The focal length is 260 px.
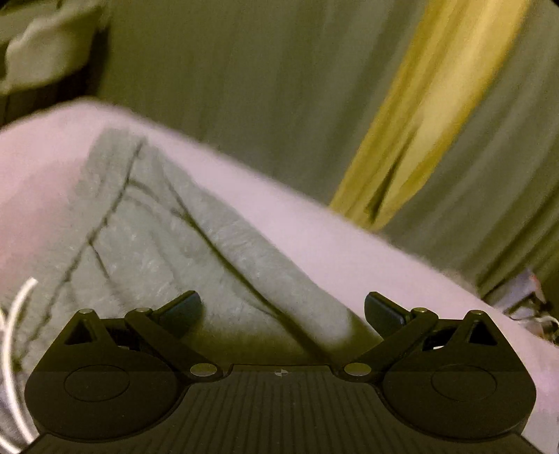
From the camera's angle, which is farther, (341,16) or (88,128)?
(341,16)

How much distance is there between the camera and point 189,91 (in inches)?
34.65

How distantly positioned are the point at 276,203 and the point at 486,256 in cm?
128.9

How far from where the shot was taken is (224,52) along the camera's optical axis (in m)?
0.76

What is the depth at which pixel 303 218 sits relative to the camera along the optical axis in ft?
1.06

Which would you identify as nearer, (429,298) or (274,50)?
(429,298)

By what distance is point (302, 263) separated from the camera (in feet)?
0.90

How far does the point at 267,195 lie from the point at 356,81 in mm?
688

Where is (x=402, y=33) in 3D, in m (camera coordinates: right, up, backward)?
(0.392, 0.664, -0.594)

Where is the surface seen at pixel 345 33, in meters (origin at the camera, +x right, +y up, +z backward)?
(0.204, 0.663, -0.647)

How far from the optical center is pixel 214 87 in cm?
85.5

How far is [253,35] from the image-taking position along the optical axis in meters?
0.70

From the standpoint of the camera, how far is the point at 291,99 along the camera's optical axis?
0.84 meters

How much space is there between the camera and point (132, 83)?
888 mm

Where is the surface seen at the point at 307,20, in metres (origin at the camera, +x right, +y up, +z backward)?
(0.082, 0.708, -0.641)

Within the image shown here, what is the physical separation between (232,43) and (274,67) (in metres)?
0.18

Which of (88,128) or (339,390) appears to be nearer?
(339,390)

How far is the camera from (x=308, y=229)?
12.35 inches

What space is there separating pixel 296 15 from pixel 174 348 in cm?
95.2

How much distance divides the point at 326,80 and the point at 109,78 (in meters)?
1.02

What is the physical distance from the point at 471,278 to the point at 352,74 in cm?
114.6

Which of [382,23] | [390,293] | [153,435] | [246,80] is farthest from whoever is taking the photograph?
[246,80]

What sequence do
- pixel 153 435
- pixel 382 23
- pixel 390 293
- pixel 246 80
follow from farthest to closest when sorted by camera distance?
pixel 246 80 → pixel 382 23 → pixel 390 293 → pixel 153 435
